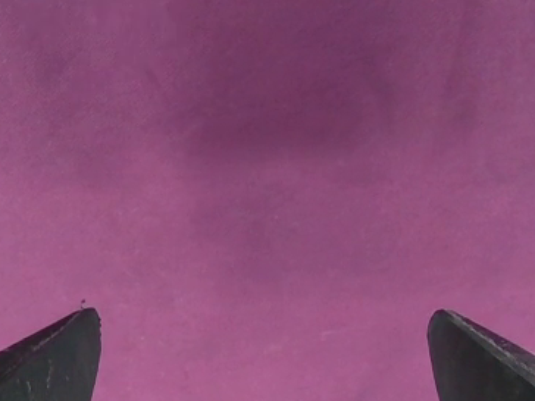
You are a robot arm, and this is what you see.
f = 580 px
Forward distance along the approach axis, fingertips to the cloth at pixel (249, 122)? Approx. 5.1cm.
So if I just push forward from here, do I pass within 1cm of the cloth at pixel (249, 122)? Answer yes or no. No.
